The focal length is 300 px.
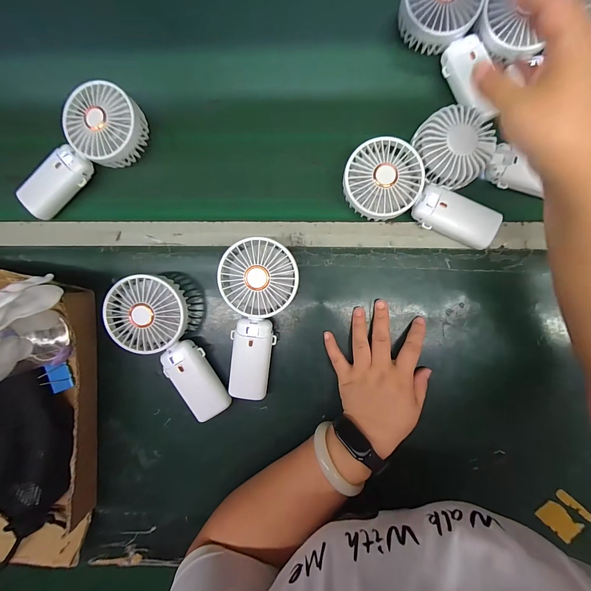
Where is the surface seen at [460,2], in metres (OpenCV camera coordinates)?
(0.184, -0.327, 0.329)

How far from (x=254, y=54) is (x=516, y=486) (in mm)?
630

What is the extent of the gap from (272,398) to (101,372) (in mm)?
217

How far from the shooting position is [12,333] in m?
0.260

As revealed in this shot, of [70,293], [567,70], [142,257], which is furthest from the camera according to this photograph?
[142,257]

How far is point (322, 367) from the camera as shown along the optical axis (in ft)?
1.192

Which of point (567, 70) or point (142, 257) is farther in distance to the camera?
point (142, 257)

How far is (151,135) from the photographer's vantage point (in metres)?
0.378

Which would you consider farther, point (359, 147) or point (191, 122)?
point (191, 122)

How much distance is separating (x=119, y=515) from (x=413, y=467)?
361 mm

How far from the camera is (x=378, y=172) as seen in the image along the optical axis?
1.080 ft

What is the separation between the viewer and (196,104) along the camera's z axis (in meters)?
0.385

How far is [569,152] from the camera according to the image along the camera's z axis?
21.4 centimetres

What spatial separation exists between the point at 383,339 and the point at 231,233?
22.5 cm

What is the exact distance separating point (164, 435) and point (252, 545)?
0.160 m

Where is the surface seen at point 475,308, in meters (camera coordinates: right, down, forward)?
(0.216, 0.016, 0.355)

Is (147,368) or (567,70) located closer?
(567,70)

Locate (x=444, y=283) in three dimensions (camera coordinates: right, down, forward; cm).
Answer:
(17.9, -1.4, 35.3)

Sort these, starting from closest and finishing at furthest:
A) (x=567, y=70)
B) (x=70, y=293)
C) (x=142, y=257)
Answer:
(x=567, y=70) → (x=70, y=293) → (x=142, y=257)

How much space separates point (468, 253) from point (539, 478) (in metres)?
0.284

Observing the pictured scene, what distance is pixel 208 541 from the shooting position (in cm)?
30.3

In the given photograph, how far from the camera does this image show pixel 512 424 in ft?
1.193

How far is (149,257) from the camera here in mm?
364
